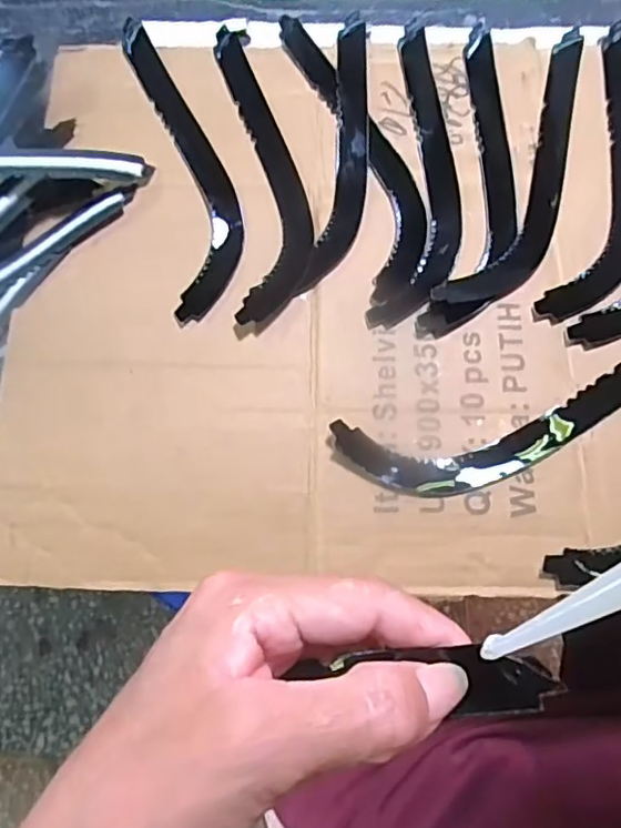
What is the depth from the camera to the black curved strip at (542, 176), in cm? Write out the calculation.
Opposite edges: (583, 37), (451, 304)
Actual size parallel to the image plane ≈ 17.6 cm
Apparent size = √((583 − 451)² + (304 − 37)²) = 298 px
Focal length ≈ 640 px
Depth = focal length × actual size / apparent size = 640 × 17.6 / 298 = 37.8 cm
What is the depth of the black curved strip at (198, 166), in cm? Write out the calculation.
Opposite edges: (141, 22), (200, 320)
Actual size parallel to the image plane ≈ 18.1 cm
Apparent size = √((200 − 141)² + (320 − 22)²) = 304 px
Depth = focal length × actual size / apparent size = 640 × 18.1 / 304 = 38.1 cm
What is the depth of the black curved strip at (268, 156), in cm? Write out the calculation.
Opposite edges: (240, 31), (263, 323)
Actual size parallel to the image plane ≈ 17.4 cm
Apparent size = √((263 − 240)² + (323 − 31)²) = 293 px
Depth = focal length × actual size / apparent size = 640 × 17.4 / 293 = 38.0 cm
